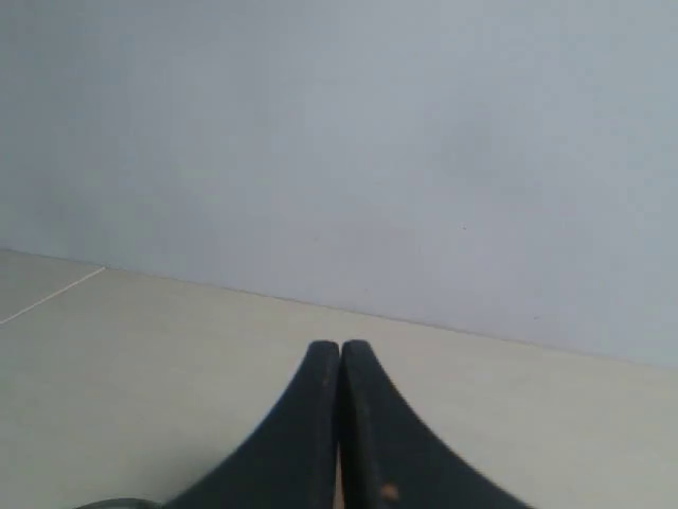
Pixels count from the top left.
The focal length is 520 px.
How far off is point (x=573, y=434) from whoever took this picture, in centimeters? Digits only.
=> 56
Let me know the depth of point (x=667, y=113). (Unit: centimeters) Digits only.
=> 53
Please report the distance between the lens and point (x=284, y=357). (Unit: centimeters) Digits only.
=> 74
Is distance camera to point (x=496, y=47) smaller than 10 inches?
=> No.
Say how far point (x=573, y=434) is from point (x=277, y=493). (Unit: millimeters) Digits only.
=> 591
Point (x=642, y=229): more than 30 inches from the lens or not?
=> No.
